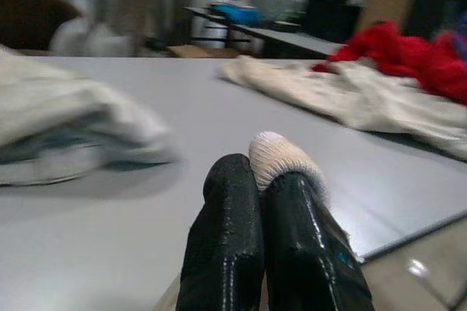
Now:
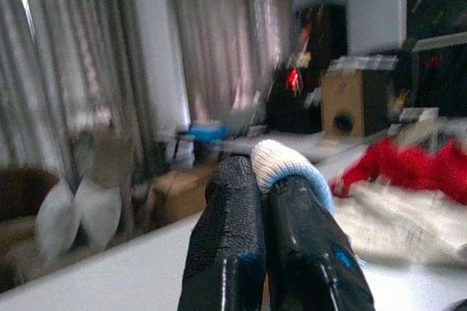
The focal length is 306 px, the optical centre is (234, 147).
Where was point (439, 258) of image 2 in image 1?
[374, 126]
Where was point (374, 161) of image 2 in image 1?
[366, 43]
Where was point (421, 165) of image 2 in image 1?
[412, 53]
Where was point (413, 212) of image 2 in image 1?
[372, 87]
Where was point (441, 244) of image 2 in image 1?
[381, 113]
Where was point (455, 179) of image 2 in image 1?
[433, 67]
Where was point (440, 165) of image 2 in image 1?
[427, 54]
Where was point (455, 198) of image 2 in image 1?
[423, 87]
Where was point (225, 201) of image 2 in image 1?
on the gripper
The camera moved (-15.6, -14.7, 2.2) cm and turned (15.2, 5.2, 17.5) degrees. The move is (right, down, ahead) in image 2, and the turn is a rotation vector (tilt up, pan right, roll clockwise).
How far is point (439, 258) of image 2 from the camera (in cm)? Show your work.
In image 1: (374, 126)
Lens distortion: small
Corrected for the turn = (374, 126) rotated by (-15.2, -5.2, -17.5) degrees = (342, 170)
Shift in x = 342 - 439 = -97 px
Pixels from centre = 342 - 234 = 108 px
Depth = (focal length * move right - pixels from centre * move ahead) / shift = (306 * (-15.6) - 108 * 2.2) / (-97) = (-4773.6 - 237.6) / (-97) = -5011.2 / (-97) = 51.7 cm
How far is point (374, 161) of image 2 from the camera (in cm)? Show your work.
In image 1: (366, 43)
Lens distortion: small
Corrected for the turn = (366, 43) rotated by (-15.2, -5.2, -17.5) degrees = (305, 101)
Shift in x = 305 - 374 = -69 px
Pixels from centre = 305 - 234 = 71 px
Depth = (focal length * move right - pixels from centre * move ahead) / shift = (306 * (-15.6) - 71 * 2.2) / (-69) = (-4773.6 - 156.2) / (-69) = -4929.8 / (-69) = 71.4 cm
